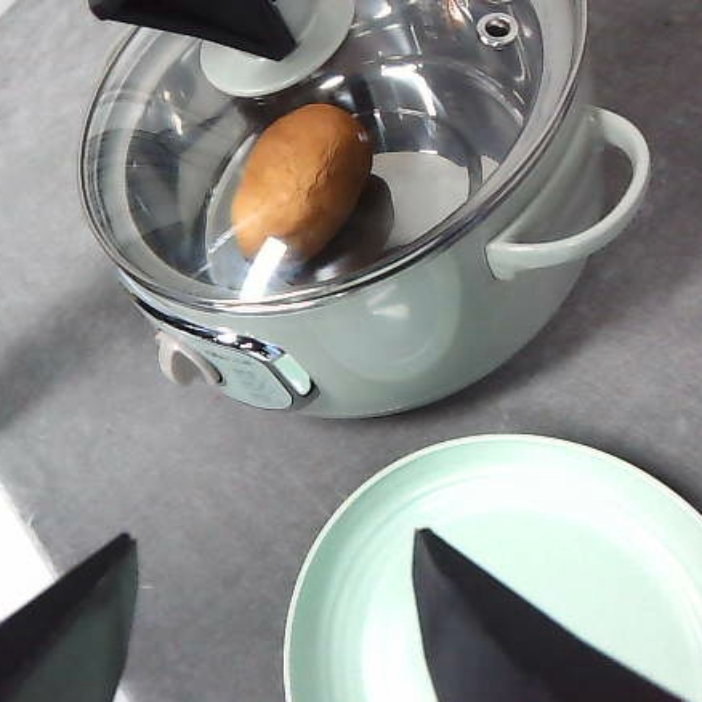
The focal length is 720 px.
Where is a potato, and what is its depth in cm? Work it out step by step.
Position in the image: (310, 161)
Endpoints: (276, 238), (335, 108)
Size in pixels = √((335 − 276)² + (238 − 108)²) = 143 px
True size ≈ 7.3 cm
Depth = focal length × true size ÷ size in pixels = 720 × 7.3 ÷ 143 = 36.8 cm
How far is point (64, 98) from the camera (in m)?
0.638
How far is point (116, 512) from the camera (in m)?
0.444
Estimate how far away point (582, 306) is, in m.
0.382
